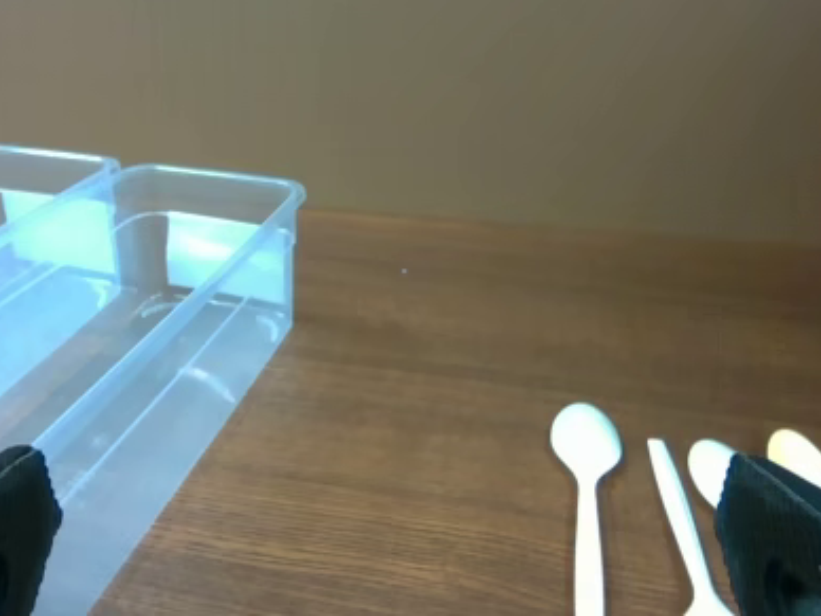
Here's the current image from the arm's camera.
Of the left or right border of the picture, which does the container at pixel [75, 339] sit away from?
Right.
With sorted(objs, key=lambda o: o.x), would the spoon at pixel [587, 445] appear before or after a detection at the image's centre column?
After.
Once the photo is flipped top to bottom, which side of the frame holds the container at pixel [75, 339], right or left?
Left.
